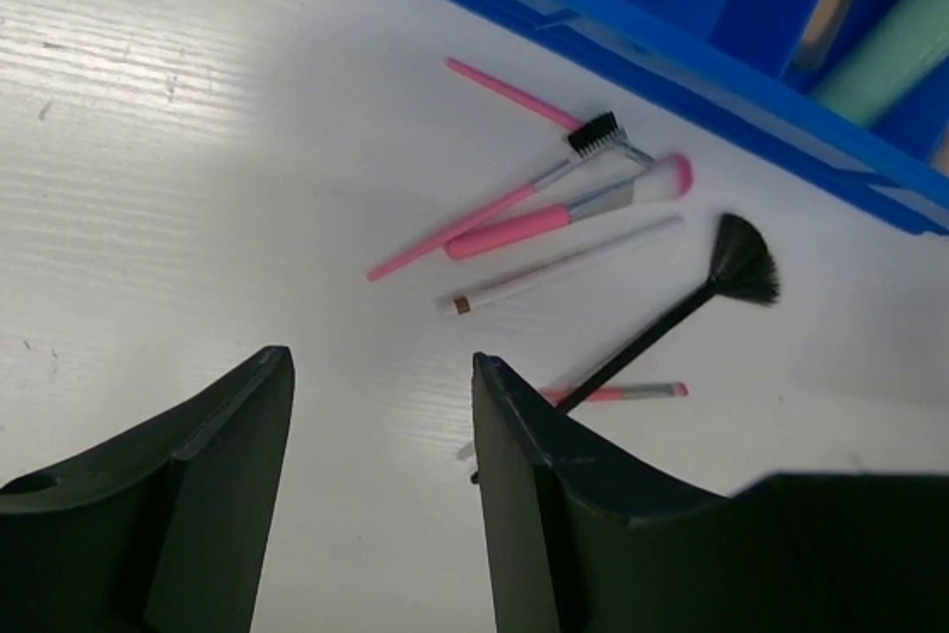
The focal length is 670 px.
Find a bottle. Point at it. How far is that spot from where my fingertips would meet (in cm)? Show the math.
Where the fingertips would meet: at (377, 366), depth ≈ 14.9 cm
Bottle: at (907, 45), depth ≈ 27.2 cm
Forward = object depth − fingertip depth = 27.2 − 14.9 = 12.3 cm
Right of the fingertips ≈ 21.2 cm
Down from the fingertips ≈ -11.8 cm
Straight-line distance = √(forward² + right² + down²) = √(12.3² + 21.2² + (-11.8)²) = 27.2 cm
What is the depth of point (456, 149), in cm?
29.8
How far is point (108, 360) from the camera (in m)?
0.29
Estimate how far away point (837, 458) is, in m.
0.39
